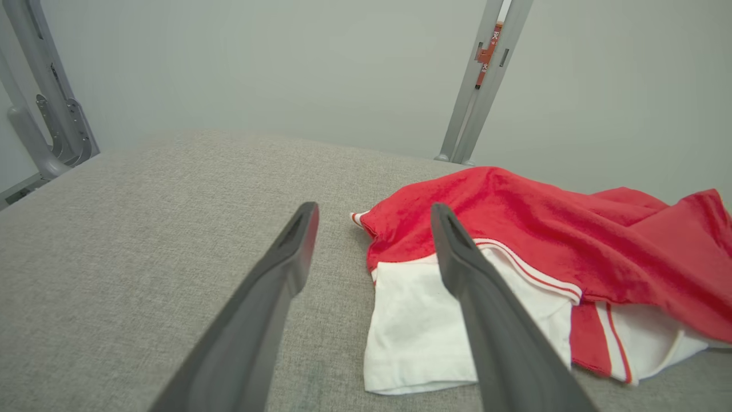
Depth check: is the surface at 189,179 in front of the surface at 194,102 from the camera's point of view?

Yes

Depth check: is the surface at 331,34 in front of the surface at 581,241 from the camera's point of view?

No

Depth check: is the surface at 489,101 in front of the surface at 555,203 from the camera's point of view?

No

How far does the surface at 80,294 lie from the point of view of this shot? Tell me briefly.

17.3 cm, roughly.

